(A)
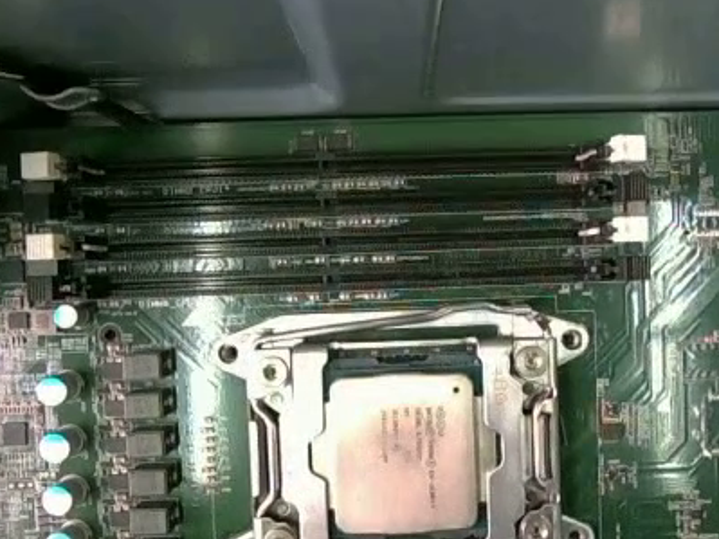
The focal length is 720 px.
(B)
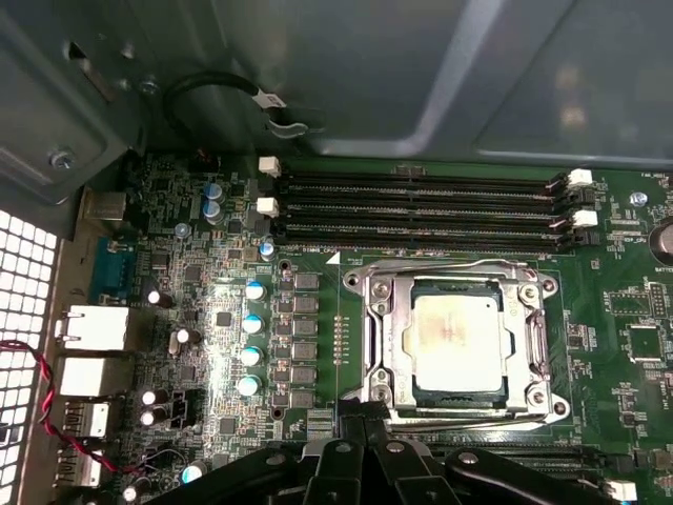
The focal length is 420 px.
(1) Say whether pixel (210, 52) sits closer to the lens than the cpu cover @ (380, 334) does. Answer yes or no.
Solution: Yes.
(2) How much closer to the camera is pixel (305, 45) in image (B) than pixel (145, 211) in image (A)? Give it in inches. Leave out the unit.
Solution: 2.2
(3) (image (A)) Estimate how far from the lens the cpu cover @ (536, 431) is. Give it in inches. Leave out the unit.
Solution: 7.3
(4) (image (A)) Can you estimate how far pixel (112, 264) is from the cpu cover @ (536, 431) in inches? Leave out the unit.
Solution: 4.8
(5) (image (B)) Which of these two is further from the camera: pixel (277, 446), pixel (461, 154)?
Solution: pixel (461, 154)
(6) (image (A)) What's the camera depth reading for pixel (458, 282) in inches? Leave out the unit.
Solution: 7.6
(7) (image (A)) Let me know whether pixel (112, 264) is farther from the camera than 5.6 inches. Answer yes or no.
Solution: Yes.
